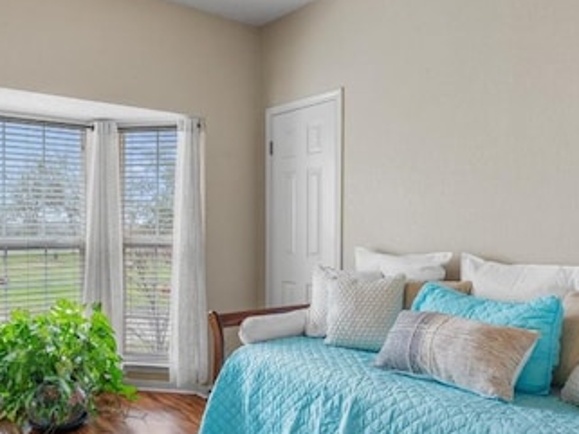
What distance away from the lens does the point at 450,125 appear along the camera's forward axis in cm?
285

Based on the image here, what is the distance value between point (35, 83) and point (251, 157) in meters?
1.60

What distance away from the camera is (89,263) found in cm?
348

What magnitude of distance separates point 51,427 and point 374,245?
6.86ft

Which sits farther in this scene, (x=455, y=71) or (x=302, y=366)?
(x=455, y=71)

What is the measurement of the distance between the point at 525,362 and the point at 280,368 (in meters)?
0.91

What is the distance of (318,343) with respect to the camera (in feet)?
8.38

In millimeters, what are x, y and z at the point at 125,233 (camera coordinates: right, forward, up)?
(-1185, 3607, -116)

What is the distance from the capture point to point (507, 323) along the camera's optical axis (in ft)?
6.76

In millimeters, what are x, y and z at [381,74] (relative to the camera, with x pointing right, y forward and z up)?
(502, 3143, 814)

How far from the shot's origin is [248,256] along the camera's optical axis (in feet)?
12.6

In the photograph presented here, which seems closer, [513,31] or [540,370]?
[540,370]

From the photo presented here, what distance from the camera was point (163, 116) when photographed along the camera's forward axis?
3.50 metres

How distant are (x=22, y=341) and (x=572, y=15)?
3.02m

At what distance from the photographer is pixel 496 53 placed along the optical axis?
2.68 m

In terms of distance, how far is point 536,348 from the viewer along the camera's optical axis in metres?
1.99

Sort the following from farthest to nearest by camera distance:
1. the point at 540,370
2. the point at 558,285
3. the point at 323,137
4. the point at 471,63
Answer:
the point at 323,137, the point at 471,63, the point at 558,285, the point at 540,370

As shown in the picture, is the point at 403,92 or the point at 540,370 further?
the point at 403,92

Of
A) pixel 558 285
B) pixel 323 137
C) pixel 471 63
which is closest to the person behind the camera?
pixel 558 285

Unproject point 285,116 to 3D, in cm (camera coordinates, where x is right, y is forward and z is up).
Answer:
(-5, 372, 70)

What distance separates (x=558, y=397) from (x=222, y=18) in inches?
119

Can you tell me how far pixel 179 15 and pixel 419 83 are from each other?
64.8 inches

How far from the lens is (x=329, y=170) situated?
3.43m
